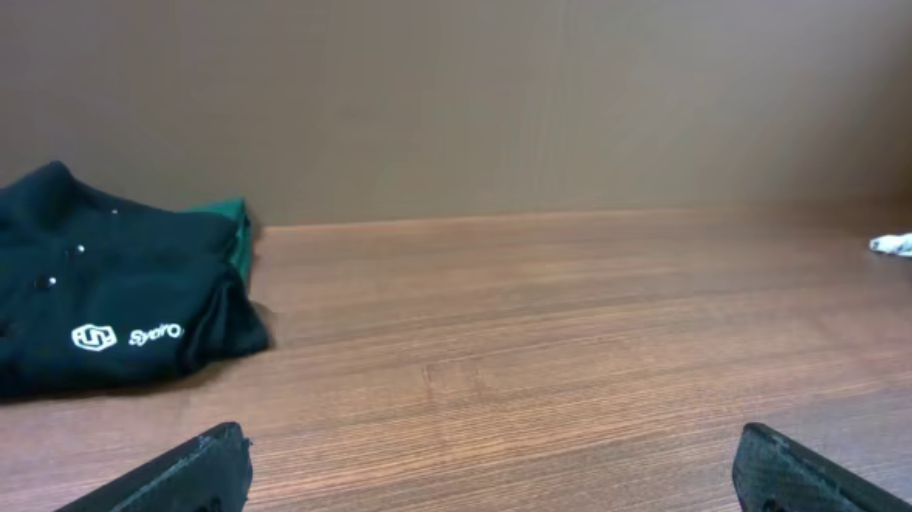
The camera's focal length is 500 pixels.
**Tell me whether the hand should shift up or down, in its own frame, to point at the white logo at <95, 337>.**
Down

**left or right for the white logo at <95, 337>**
Left

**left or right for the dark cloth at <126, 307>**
Left

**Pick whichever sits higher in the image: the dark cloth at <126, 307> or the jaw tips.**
The dark cloth at <126, 307>

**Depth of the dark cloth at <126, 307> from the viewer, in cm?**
35.0 cm

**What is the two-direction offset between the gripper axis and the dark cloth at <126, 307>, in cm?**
Left by 26.1 cm, down by 10.5 cm

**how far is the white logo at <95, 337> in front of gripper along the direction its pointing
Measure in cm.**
20.5 cm

